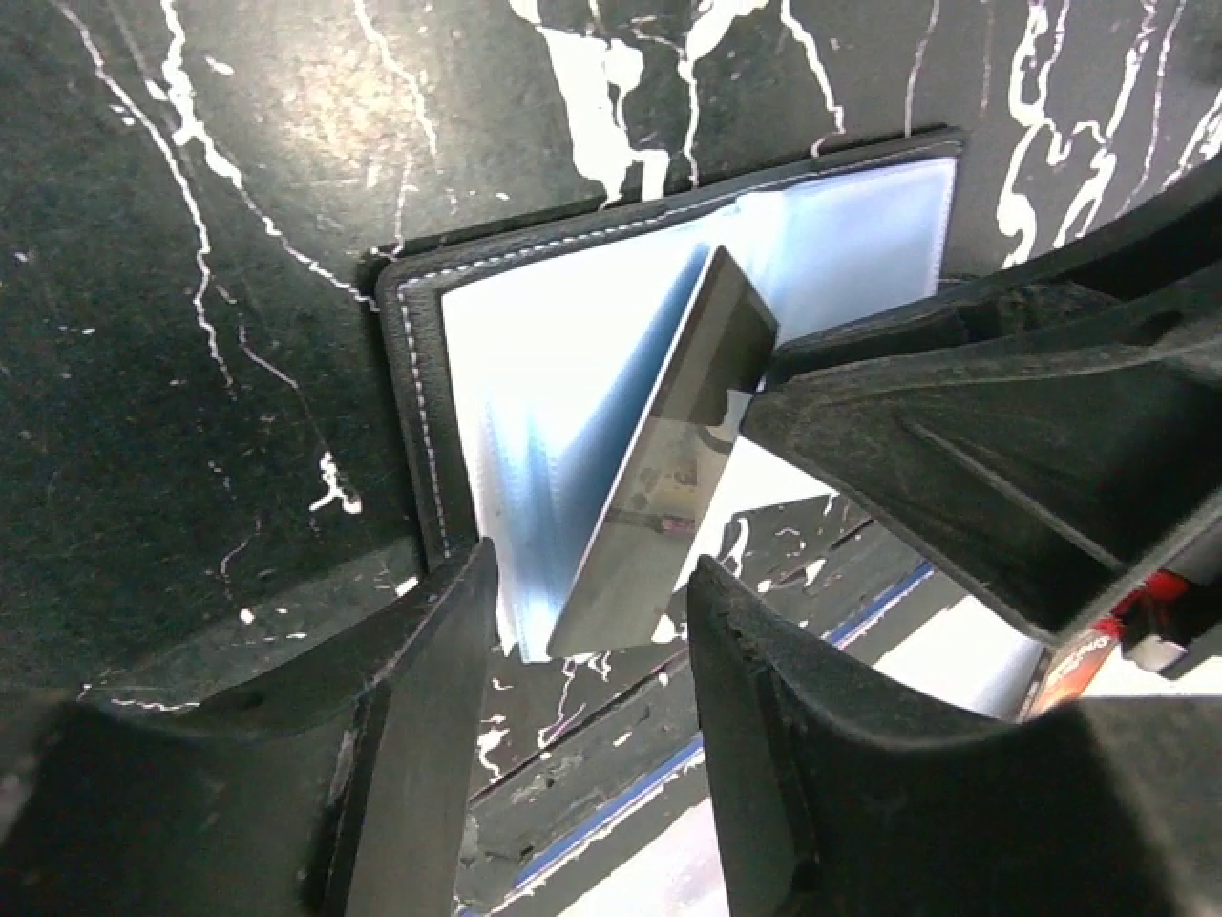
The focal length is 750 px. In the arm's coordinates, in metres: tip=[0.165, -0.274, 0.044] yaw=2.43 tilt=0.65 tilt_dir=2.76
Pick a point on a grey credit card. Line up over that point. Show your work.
Grey credit card: pixel (655, 507)
Where the gripper would land: (527, 495)
Gap right in the picture ≈ 0.031 m
Gap up in the picture ≈ -0.015 m
Picture right, in the arm's axes = (cos(yaw), sin(yaw)) = (cos(2.43), sin(2.43)) = (-0.757, 0.653)
Picture up, in the arm's axes = (-sin(yaw), cos(yaw)) = (-0.653, -0.757)
Move = gap right × picture right + gap up × picture up = 0.031 × (-0.757, 0.653) + (-0.015) × (-0.653, -0.757) = (-0.014, 0.032) m
Goal = tip + move = (0.165, -0.274) + (-0.014, 0.032) = (0.151, -0.242) m
Distance to move = √((-0.014)² + 0.032²) = 0.035 m
Lined up already (within 0.02 m)? 0.035 ≥ 0.02, so no
